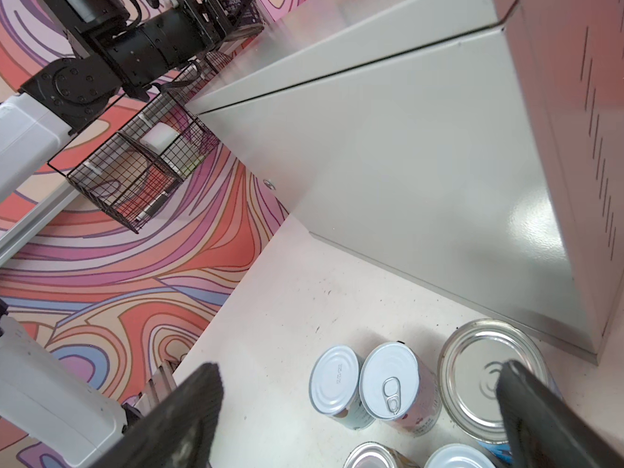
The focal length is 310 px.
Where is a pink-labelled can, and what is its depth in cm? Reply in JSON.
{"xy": [397, 384], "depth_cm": 33.6}
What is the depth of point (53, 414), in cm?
36.1
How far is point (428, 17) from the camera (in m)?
0.14
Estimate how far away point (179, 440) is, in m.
0.07
